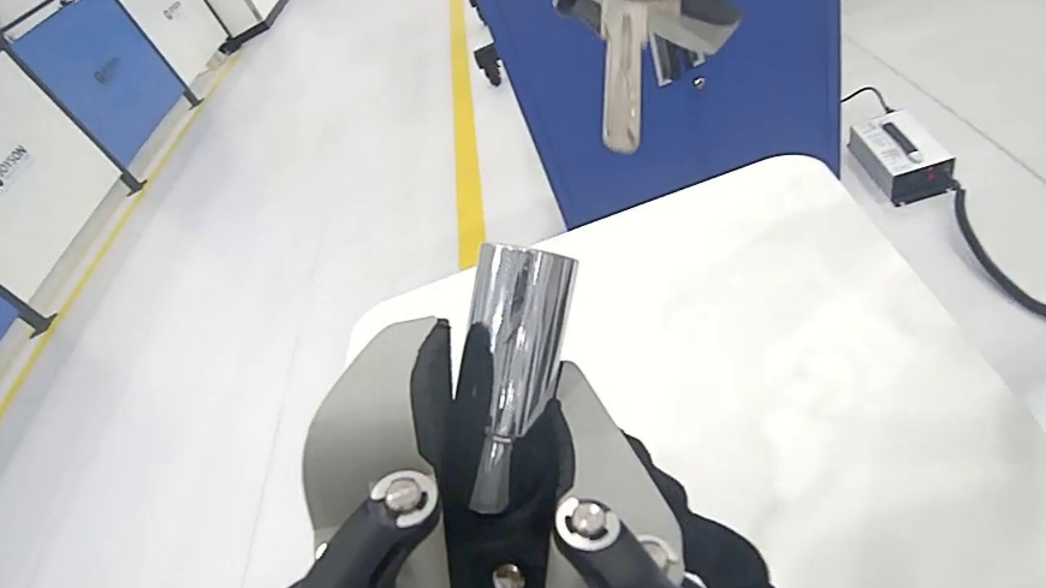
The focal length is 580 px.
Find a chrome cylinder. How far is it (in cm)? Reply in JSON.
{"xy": [522, 339], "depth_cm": 10.9}
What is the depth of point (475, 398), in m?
0.11
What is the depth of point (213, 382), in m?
1.99
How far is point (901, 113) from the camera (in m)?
1.39
